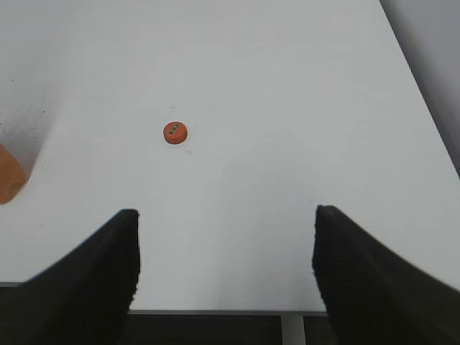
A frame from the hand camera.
Q: How much reach is still needed along the approach axis to get level with the small cap seen at [175, 132]? A rough figure will do.
A: Roughly 307 mm.
Q: My fingers vs the small cap seen at [175, 132]: how far apart, left to right? A rough figure will do.
A: 60 mm to the left.
